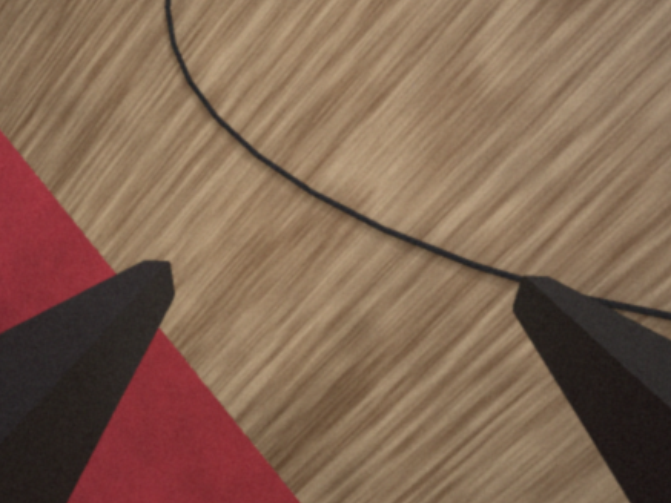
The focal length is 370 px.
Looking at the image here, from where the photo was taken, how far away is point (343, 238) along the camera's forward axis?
0.171 metres

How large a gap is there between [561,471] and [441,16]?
0.191 m

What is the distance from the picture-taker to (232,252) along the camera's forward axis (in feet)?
0.601

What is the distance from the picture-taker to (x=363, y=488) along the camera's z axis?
0.172 metres

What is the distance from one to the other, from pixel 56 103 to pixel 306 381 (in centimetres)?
21.2

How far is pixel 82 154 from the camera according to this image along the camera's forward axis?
7.97 inches

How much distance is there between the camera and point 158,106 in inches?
7.50

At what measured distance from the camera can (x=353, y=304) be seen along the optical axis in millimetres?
171

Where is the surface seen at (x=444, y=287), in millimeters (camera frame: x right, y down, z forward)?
(45, 15, 162)

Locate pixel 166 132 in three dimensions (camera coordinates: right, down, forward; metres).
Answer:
(-0.090, -0.063, 0.190)

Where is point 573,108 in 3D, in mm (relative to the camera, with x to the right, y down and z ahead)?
(94, -57, 149)

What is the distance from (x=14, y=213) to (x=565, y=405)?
1.306 m

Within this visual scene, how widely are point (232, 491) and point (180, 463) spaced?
0.140 metres

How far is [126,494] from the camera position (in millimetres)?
930

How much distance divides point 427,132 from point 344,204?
48 millimetres

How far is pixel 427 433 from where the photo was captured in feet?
0.543

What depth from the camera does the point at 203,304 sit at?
0.615ft
